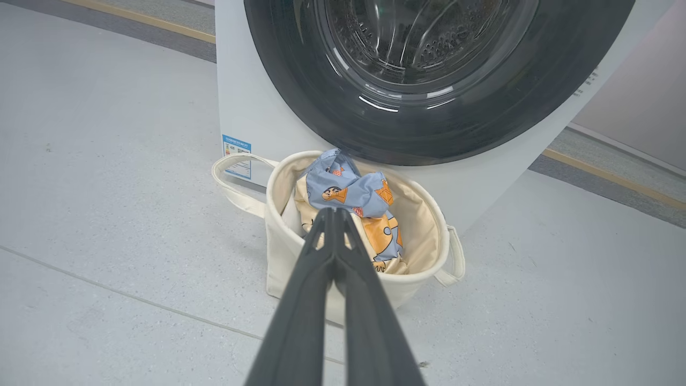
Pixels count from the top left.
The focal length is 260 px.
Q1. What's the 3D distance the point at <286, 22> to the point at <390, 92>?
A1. Approx. 19.8cm.

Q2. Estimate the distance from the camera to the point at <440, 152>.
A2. Approx. 45.1cm.

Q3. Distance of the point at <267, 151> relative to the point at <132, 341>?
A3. Approx. 41.0cm.

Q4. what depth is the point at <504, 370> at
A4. Approx. 52.5cm.

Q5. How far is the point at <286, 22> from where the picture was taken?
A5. Approx. 38.4cm.

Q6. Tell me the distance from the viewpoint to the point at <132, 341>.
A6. Approx. 41.1cm.

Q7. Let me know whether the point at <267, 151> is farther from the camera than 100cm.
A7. No.

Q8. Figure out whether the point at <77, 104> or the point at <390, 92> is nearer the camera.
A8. The point at <390, 92>.

